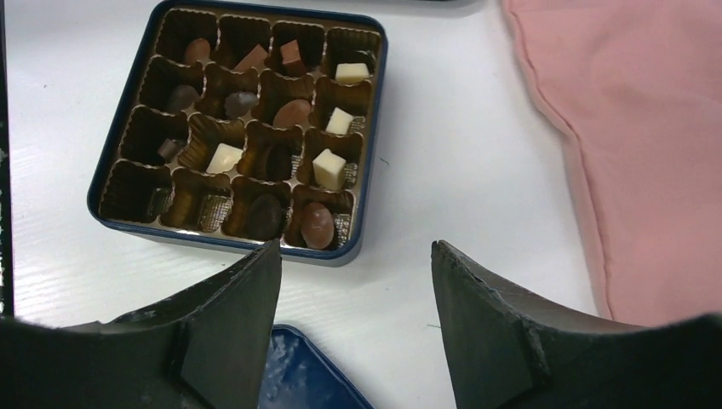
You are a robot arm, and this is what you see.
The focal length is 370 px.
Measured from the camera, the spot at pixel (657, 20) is 12 inches away.
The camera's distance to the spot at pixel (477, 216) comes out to 12 inches.
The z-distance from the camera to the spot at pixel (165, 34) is 11 inches.
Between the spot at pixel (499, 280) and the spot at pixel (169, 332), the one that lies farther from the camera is the spot at pixel (499, 280).
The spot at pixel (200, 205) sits 11 inches from the camera.
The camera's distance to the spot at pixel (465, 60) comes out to 13 inches.
